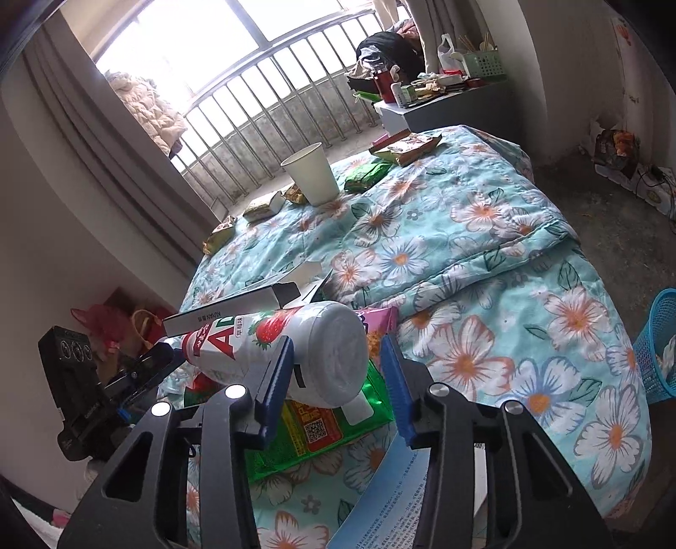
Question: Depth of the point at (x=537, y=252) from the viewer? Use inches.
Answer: 7.2 inches

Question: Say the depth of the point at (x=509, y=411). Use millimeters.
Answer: 61 millimeters

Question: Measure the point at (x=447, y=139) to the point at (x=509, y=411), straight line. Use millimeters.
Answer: 428 millimeters

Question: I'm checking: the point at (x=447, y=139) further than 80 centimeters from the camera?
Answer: no

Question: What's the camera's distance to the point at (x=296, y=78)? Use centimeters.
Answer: 164.2 centimeters

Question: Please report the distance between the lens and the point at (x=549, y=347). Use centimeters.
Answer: 14.1 centimeters

